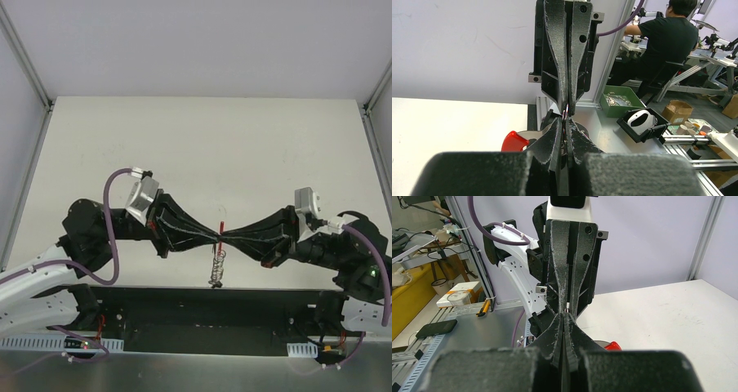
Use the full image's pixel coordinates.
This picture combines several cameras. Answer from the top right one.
The distance from the camera to the green bin at (621,98) is 961mm.
The picture puts the black holder at (642,124) at a depth of 735mm.
A straight line from the black holder at (642,124) to the green bin at (621,98) would be 254mm long.
Pixel (642,89) lies at a distance from pixel (482,24) of about 1911mm.
From the lens, pixel (642,89) is about 2109mm away.
